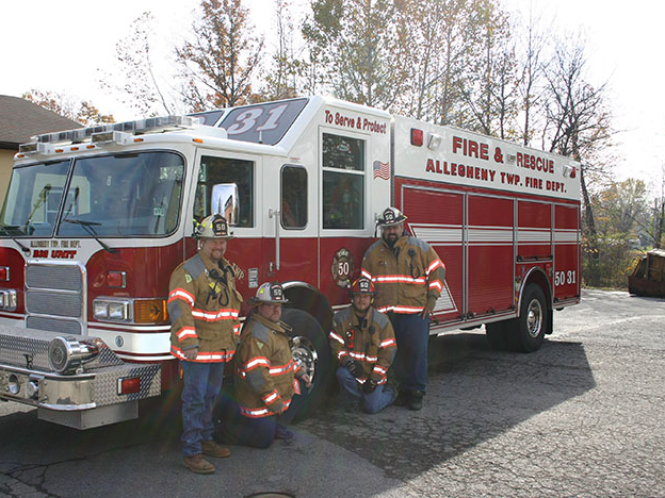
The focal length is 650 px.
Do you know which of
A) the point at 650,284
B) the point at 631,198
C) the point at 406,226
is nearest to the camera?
the point at 406,226

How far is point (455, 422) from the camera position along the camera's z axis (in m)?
5.89

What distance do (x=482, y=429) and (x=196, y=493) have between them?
2691 millimetres

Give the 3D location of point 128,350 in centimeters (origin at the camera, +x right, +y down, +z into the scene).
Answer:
(-145, 72, 455)

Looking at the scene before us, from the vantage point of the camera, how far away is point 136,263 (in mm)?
4559

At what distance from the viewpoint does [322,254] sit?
19.8 ft

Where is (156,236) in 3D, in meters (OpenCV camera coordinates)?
(-1.27, -0.09, 4.62)

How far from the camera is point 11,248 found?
5416mm

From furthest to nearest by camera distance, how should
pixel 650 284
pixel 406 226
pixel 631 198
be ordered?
pixel 631 198, pixel 650 284, pixel 406 226

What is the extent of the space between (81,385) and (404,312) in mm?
3329

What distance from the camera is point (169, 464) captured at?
15.1ft

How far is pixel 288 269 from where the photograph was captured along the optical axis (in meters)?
5.61

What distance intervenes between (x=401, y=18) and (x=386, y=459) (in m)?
21.1

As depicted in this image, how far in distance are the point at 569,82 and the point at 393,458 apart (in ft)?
97.8

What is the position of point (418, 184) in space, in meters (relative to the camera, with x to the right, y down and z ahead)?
(0.97, -0.73, 7.31)

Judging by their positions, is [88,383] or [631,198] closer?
[88,383]

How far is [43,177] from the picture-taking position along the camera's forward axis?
18.1 ft

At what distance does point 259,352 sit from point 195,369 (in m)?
0.59

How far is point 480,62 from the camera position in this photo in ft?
87.7

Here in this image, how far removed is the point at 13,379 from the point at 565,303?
873 cm

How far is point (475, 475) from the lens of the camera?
460cm

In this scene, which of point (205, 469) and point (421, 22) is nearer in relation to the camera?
point (205, 469)
